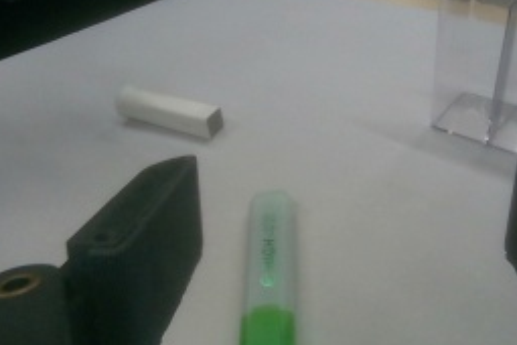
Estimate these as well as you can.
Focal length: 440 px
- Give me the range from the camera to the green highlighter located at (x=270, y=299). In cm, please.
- It's roughly 20.2 centimetres from the lens.
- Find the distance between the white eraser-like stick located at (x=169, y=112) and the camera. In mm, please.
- The depth is 330 millimetres.
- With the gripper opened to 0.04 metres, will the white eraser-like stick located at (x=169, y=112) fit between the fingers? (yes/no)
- yes
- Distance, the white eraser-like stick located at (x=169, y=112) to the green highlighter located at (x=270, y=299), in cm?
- approx 18.3 centimetres
